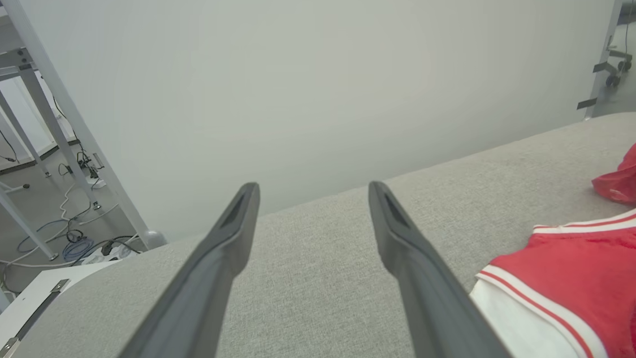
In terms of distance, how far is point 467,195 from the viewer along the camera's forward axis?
362mm

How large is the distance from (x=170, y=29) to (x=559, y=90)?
0.89 m

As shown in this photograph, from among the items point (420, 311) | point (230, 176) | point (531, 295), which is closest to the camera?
point (420, 311)

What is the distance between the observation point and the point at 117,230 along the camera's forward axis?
3.725ft

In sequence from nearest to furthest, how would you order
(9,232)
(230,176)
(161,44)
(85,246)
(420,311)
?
(420,311), (161,44), (230,176), (85,246), (9,232)

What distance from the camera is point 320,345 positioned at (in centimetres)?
22.6

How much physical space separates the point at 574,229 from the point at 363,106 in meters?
0.42

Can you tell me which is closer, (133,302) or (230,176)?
(133,302)

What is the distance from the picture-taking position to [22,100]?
196.9cm

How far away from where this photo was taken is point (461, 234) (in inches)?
11.92

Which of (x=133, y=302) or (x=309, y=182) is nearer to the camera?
(x=133, y=302)

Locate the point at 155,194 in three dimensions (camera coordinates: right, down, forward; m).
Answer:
(-0.362, 0.034, 0.591)

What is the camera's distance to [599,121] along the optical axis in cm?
50.0

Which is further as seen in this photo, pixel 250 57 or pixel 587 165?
pixel 250 57

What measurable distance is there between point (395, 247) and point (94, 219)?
1605 mm

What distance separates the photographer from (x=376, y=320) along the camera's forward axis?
0.24 meters

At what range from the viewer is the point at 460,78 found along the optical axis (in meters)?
0.62

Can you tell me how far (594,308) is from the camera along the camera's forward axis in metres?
0.18

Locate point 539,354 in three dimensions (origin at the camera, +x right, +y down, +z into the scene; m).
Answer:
(0.146, 0.116, 0.184)

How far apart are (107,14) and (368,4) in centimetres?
45.0

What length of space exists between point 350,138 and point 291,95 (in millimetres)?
168

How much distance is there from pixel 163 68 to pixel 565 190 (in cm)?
63.0

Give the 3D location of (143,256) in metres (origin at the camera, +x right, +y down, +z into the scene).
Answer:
(-0.256, 0.114, 0.389)
